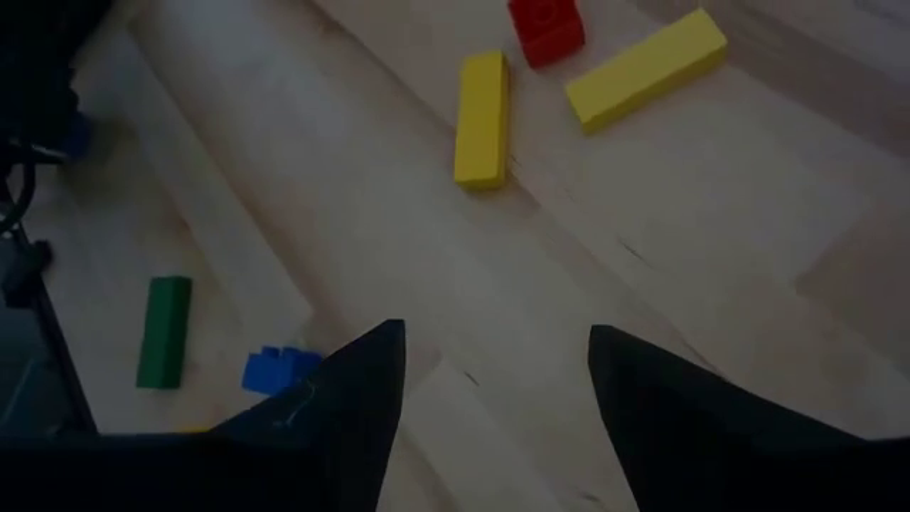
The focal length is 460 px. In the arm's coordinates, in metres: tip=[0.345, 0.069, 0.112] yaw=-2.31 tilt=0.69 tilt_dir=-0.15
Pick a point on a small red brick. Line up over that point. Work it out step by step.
Small red brick: at (548, 26)
Spot straight below the gripper: (590, 344)
Error right in the picture ~ -0.010 m
Error up in the picture ~ 0.159 m
Picture right, in the arm's axes = (cos(yaw), sin(yaw)) = (cos(-2.31), sin(-2.31)) = (-0.674, -0.739)
Picture up, in the arm's axes = (-sin(yaw), cos(yaw)) = (0.739, -0.674)
Move = error right * picture right + error up * picture up = -0.010 * (-0.674, -0.739) + 0.159 * (0.739, -0.674) = (0.124, -0.100) m
Target = tip + move = (0.345, 0.069) + (0.124, -0.100) = (0.469, -0.031) m
Distance to move = sqrt(0.124**2 + (-0.100)**2) = 0.159 m
Lined up before the move (within 0.02 m)? 0.159 >= 0.02, so no
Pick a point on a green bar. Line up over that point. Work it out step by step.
Green bar: at (168, 330)
Spot straight below the gripper: (590, 344)
Error right in the picture ~ -0.272 m
Error up in the picture ~ 0.008 m
Picture right, in the arm's axes = (cos(yaw), sin(yaw)) = (cos(-2.31), sin(-2.31)) = (-0.674, -0.739)
Picture up, in the arm's axes = (-sin(yaw), cos(yaw)) = (0.739, -0.674)
Move = error right * picture right + error up * picture up = -0.272 * (-0.674, -0.739) + 0.008 * (0.739, -0.674) = (0.189, 0.196) m
Target = tip + move = (0.345, 0.069) + (0.189, 0.196) = (0.534, 0.265) m
Distance to move = sqrt(0.189**2 + 0.196**2) = 0.272 m
Lined up before the move (within 0.02 m)? 0.272 >= 0.02, so no
